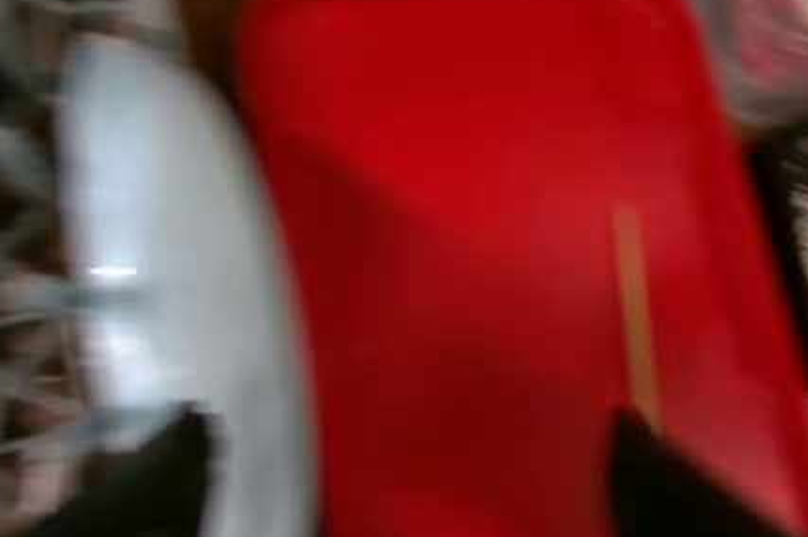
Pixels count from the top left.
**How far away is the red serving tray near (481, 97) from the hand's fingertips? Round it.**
29 cm

